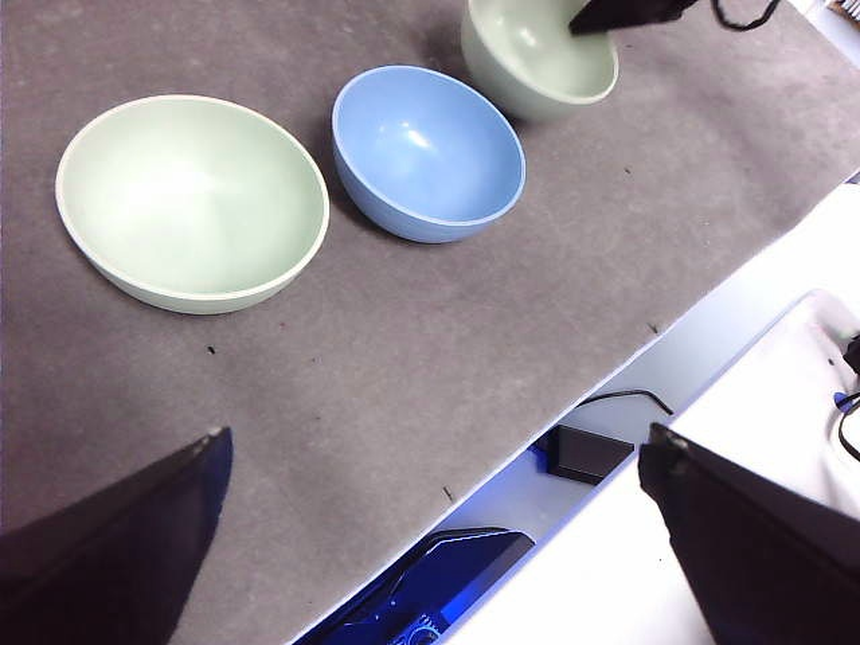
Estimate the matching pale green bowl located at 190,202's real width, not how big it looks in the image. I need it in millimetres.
138 millimetres

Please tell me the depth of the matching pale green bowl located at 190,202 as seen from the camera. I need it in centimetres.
38.1 centimetres

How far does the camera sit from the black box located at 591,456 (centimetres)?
131.8 centimetres

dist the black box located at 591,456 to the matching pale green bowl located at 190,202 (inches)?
43.9 inches

